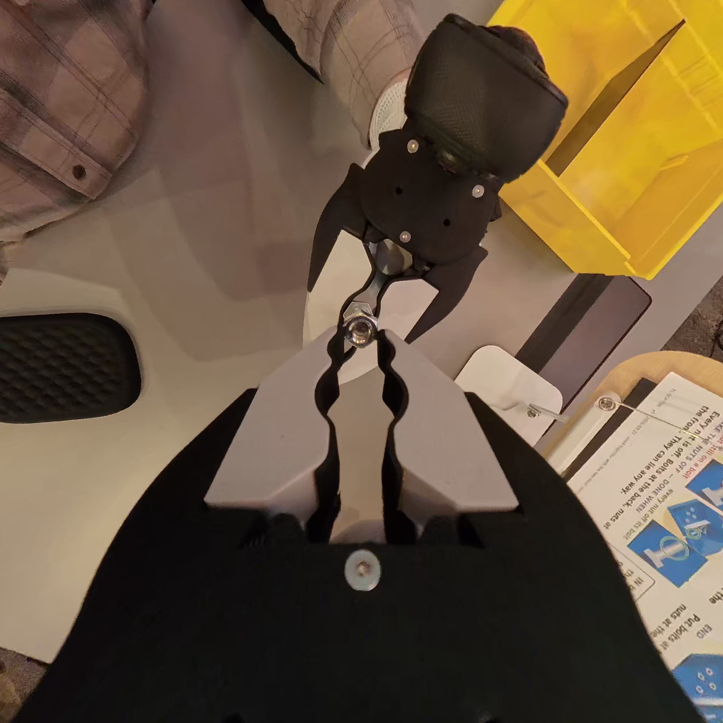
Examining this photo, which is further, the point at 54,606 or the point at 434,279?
the point at 54,606

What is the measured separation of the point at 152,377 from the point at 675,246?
615mm

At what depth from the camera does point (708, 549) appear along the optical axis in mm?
221

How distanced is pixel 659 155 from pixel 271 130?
0.495m

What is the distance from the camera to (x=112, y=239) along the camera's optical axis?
1.158ft

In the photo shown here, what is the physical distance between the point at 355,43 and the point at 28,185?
0.976 feet

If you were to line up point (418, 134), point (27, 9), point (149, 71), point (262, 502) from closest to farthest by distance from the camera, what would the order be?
point (262, 502) → point (418, 134) → point (27, 9) → point (149, 71)

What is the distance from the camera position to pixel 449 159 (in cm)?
9.9

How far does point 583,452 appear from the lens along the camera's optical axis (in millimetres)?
267

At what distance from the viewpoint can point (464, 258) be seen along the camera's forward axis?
0.170 m

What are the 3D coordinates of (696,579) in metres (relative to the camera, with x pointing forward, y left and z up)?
(0.221, -0.244, -0.159)

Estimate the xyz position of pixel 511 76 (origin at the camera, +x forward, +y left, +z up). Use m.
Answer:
(0.077, -0.038, 0.072)

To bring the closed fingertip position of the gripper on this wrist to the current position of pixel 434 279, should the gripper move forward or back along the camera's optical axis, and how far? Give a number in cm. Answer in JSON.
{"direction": "forward", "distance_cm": 2.2}

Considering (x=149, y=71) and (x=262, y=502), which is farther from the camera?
(x=149, y=71)

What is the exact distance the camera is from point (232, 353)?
0.393 metres

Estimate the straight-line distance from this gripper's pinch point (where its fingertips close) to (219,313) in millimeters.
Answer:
294

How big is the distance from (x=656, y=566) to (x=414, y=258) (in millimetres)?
297

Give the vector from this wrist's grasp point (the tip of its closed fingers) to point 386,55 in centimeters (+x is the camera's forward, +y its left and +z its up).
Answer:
(4.7, -1.6, 18.6)

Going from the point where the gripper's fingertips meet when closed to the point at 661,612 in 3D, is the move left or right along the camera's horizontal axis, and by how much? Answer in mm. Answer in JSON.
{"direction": "right", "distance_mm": 222}

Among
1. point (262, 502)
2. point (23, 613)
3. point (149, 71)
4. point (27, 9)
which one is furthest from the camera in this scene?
point (23, 613)

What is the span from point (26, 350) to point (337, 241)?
0.415m

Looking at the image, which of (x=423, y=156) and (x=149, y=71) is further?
(x=149, y=71)

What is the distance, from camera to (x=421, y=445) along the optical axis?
7.6 centimetres

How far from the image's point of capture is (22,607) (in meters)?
0.430

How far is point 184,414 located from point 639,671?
0.452 meters

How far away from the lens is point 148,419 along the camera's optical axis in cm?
39.8

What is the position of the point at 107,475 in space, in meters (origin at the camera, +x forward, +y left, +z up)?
(0.407, 0.341, -0.153)
